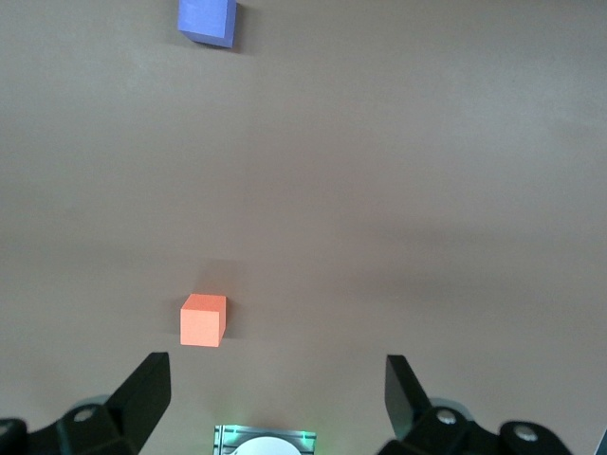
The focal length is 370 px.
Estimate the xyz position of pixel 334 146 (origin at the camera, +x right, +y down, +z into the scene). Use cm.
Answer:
(4.4, -12.7, 56.6)

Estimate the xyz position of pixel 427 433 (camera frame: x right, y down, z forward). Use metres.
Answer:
(0.033, 0.055, 0.098)

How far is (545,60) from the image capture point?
0.54 meters

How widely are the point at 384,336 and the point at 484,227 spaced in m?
0.25

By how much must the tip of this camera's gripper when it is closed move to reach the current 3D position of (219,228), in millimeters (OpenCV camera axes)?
(-129, -60, 431)

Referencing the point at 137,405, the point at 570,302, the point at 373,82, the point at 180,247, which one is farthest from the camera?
the point at 570,302

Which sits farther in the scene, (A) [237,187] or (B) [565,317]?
(B) [565,317]

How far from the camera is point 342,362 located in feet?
2.19

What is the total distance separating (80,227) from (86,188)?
0.07 m

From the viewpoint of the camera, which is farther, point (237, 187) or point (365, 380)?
point (365, 380)

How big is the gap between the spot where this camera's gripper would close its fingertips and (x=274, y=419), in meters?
0.61

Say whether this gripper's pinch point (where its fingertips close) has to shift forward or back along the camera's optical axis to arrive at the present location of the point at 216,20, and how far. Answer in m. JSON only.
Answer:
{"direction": "forward", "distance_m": 0.298}

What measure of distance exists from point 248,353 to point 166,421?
218 mm

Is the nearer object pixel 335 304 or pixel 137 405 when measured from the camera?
pixel 137 405

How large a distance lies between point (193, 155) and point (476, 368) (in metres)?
0.62

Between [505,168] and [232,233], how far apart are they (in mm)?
451

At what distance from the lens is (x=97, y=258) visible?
602 millimetres

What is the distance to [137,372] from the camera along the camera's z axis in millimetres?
130

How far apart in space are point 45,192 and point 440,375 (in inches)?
29.41

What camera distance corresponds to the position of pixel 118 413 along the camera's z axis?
112 mm

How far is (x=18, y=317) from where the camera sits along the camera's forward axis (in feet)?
2.05

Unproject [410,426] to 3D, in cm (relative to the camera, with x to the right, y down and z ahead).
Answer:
(3.3, 6.2, 11.5)

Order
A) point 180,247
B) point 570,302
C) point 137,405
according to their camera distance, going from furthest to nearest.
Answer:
point 570,302 → point 180,247 → point 137,405

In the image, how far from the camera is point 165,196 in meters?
0.58

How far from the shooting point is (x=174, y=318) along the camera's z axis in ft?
2.08

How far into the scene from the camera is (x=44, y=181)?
1.861ft

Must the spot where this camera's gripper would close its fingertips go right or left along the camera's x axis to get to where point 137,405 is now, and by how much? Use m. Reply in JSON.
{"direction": "left", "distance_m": 0.045}
